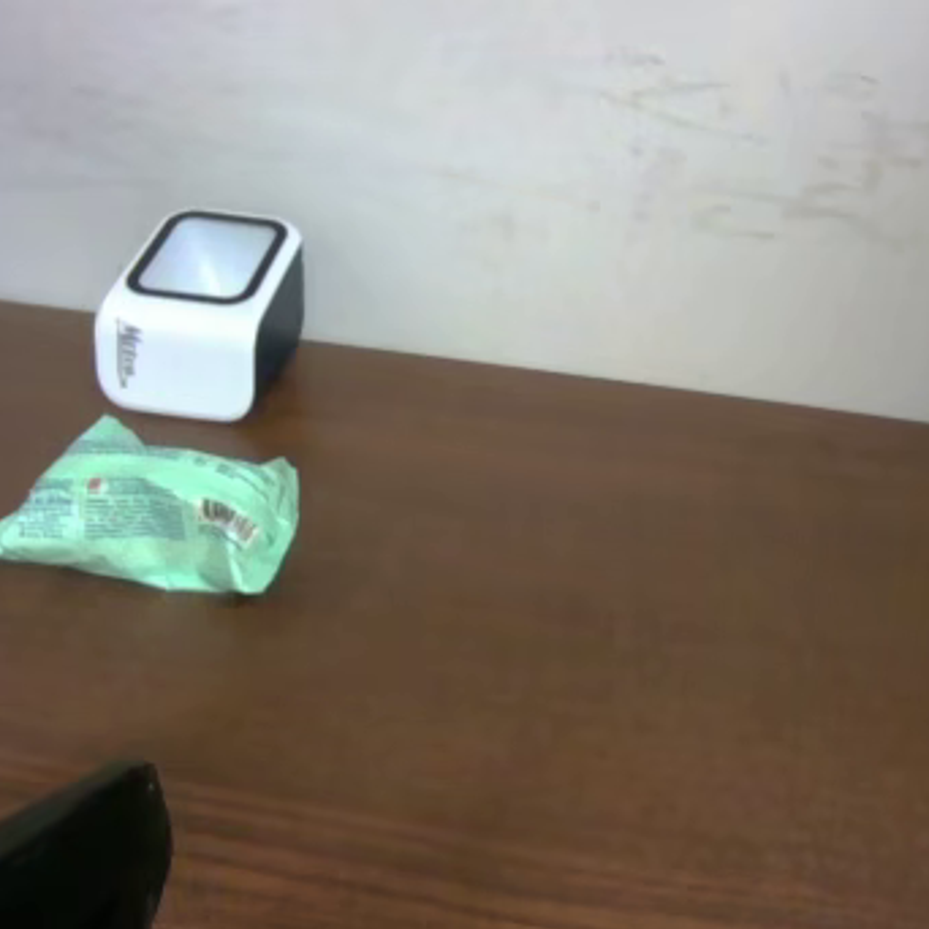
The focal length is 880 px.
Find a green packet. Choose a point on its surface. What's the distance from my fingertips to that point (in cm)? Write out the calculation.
Where the fingertips would meet: pixel (590, 809), depth ≈ 9.5 cm
Green packet: pixel (161, 517), depth ≈ 35.3 cm
Forward = object depth - fingertip depth = 35.3 - 9.5 = 25.8 cm
Right of the fingertips ≈ -17.3 cm
Down from the fingertips ≈ -2.2 cm
Total distance = sqrt(forward^2 + right^2 + down^2) = sqrt(25.8^2 + (-17.3)^2 + (-2.2)^2) = 31.1 cm
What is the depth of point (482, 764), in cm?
31.4
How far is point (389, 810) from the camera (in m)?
0.293
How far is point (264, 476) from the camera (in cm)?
37.2
